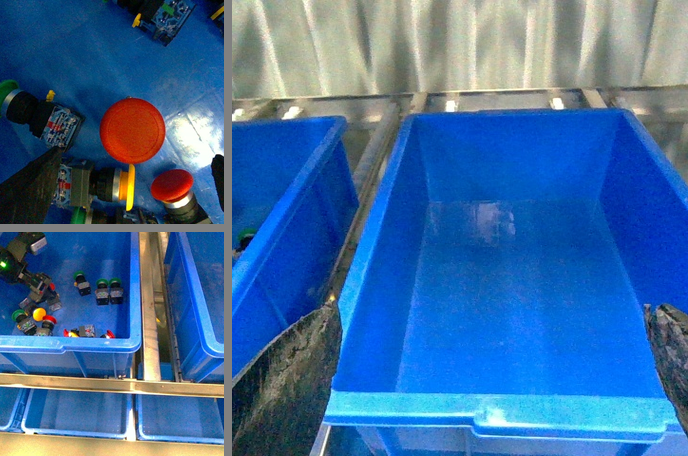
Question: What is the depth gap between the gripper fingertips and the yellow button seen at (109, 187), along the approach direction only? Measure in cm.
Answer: 2.6 cm

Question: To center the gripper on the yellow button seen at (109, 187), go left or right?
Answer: left

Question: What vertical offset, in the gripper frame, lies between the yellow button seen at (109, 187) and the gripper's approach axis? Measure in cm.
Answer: down 5.9 cm

